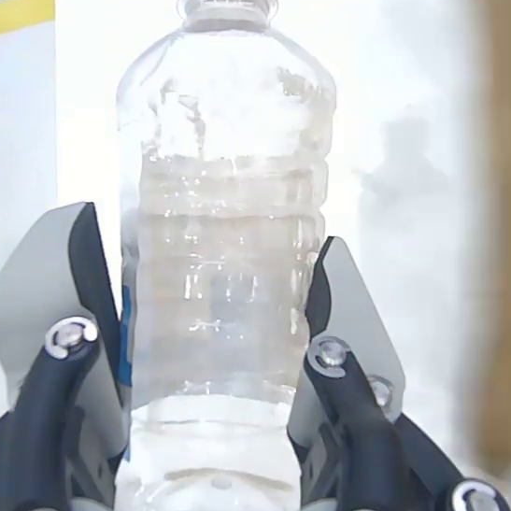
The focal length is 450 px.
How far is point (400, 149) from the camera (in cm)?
33.6
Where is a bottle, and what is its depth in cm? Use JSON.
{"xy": [226, 110], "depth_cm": 11.5}
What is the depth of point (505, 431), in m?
0.319
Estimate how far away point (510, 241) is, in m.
0.310
